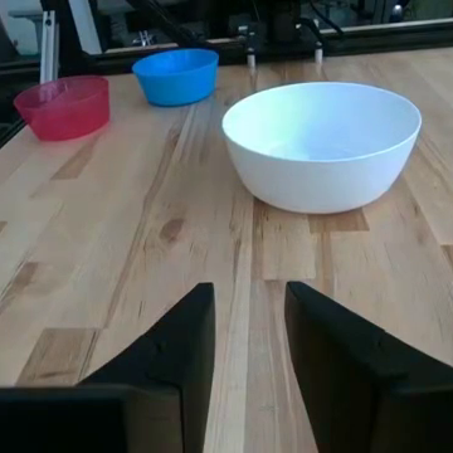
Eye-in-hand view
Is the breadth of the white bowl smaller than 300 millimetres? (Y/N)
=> Y
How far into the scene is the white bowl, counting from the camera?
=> approx. 398 millimetres
